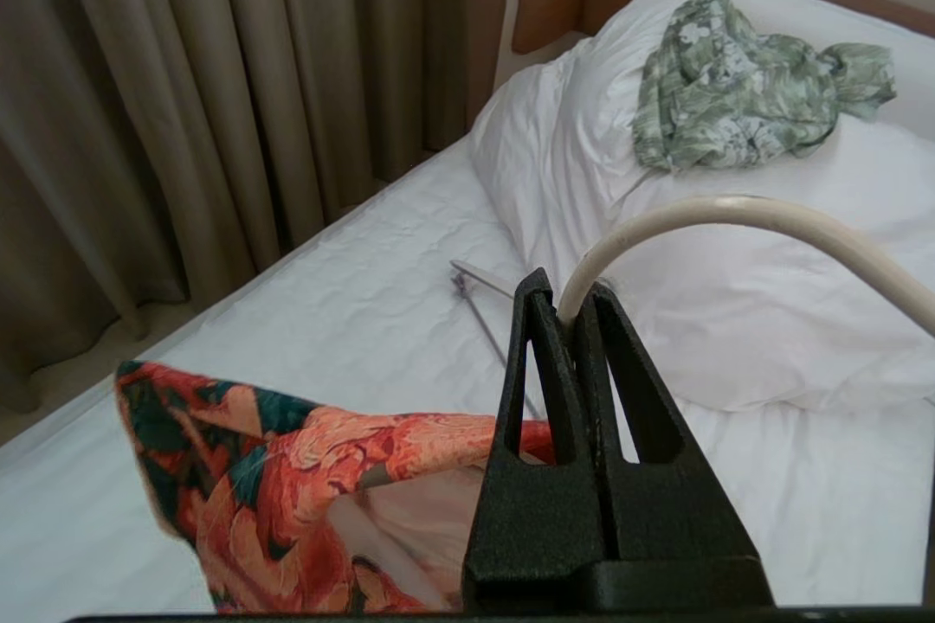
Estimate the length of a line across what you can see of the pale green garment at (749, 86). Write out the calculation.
Physical size ≈ 41.9 cm
Endpoints: (640, 86), (894, 86)
Size in the image = 894 - 640 = 254 px
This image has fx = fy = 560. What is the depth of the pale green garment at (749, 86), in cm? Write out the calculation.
Distance = focal length · physical size / size in the image = 560 · 41.9 / 254 = 92.4 cm
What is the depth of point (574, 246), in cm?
102.4
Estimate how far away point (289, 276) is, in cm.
103.4
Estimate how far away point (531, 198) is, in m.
1.111
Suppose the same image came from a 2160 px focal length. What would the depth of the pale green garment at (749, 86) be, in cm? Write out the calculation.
Distance = focal length · physical size / size in the image = 2160 · 41.9 / 254 = 356.3 cm
